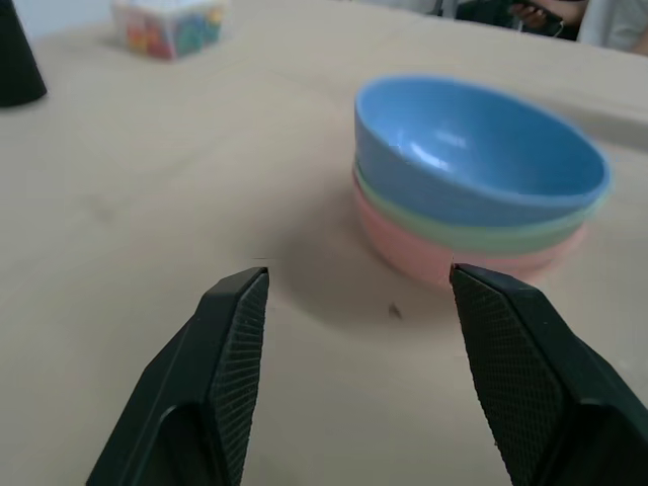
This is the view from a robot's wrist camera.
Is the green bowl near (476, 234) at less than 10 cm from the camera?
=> no
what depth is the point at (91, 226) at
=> Maybe 27.9 cm.
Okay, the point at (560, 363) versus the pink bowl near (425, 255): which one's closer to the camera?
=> The point at (560, 363) is the nearer one.
